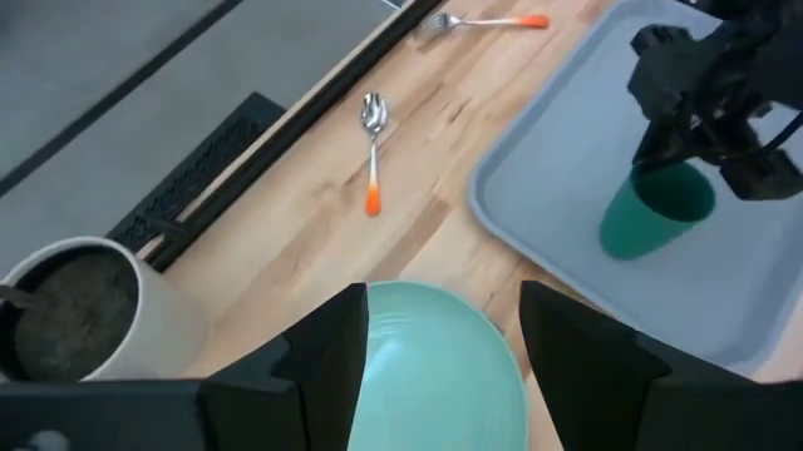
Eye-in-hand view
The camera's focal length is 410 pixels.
(1) If the gripper's fingertips can travel only 900 mm, is the cup at (665, 199) out of reach?
Solution: No
(2) Looking at this image, is the plate at (442, 402) placed to the right or the left of the cup at (665, 199)?
Solution: Left
(3) Picture-wise, does getting the plate at (442, 402) to the cup at (665, 199) require moving it down or up?
Solution: Up
